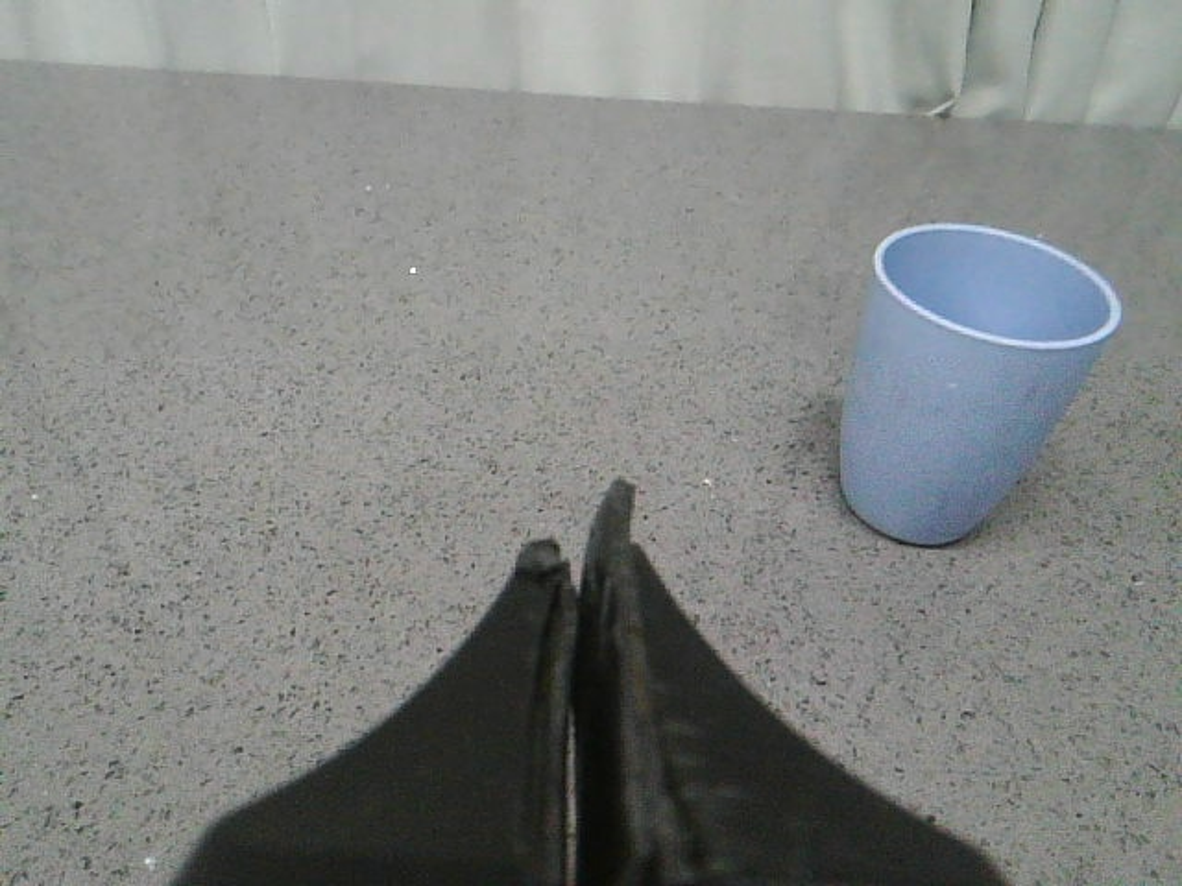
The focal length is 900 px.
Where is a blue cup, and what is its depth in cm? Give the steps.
Location: (929, 425)
Opposite edges: (944, 544), (1008, 233)
Size in pixels = √((1008 - 944)² + (544 - 233)²) = 318 px
True size ≈ 11.9 cm
Depth = focal length × true size / size in pixels = 900 × 11.9 / 318 = 33.7 cm
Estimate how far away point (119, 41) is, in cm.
69.8
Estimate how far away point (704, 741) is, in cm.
7.4
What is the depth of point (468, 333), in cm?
45.3
